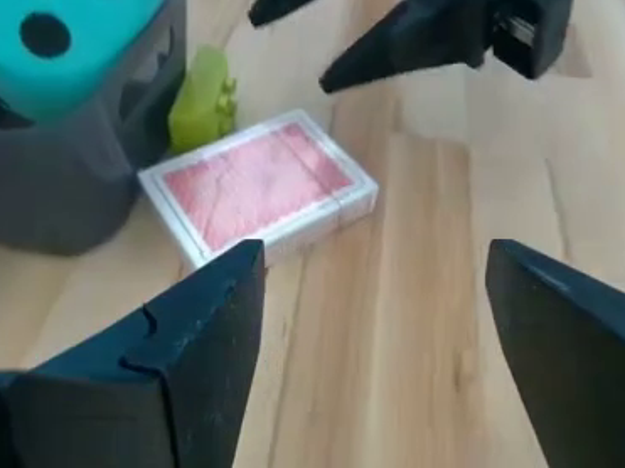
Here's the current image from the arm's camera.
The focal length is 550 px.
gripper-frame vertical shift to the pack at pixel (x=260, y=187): down 3.7 centimetres
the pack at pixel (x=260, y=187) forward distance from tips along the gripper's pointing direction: 13.6 centimetres
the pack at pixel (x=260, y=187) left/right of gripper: left
